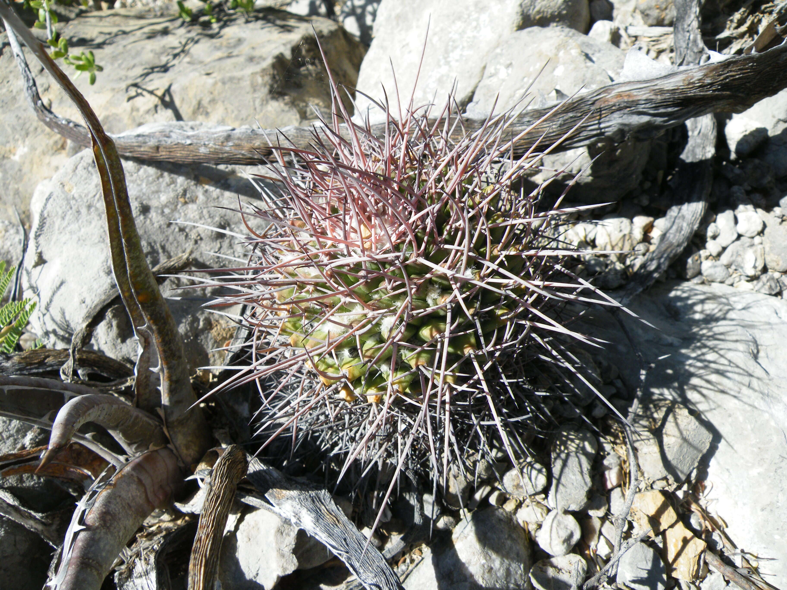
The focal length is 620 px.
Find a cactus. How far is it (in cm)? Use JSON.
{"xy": [406, 296], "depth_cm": 19.1}
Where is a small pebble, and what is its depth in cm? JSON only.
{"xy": [558, 533], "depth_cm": 24.5}
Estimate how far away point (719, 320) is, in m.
0.283
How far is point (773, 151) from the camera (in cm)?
30.6
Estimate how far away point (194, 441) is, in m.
0.263
